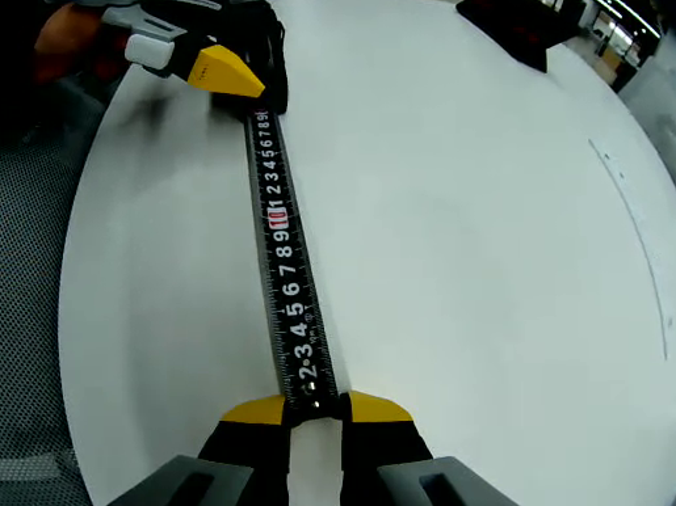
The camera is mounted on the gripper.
Estimate, in the real 3D scene, the distance from the spot at pixel 248,91 to the numbered blade at pixel 285,277.
(A) 126 mm
(B) 60 mm
Answer:
A
I need to know: is the spot at pixel 443,206 nearer the camera than the numbered blade at pixel 285,277 is?
(A) No
(B) Yes
Answer:
A
Out of the spot at pixel 411,28 and the case at pixel 256,41, which is closer in?
(A) the spot at pixel 411,28
(B) the case at pixel 256,41
Answer:
B
So which is further, the spot at pixel 248,91 or the spot at pixel 184,346?
(A) the spot at pixel 184,346
(B) the spot at pixel 248,91
Answer:
B
Work out how far the spot at pixel 364,370 is from the camera's viewpoint.
(A) 214 mm
(B) 128 mm
Answer:
B
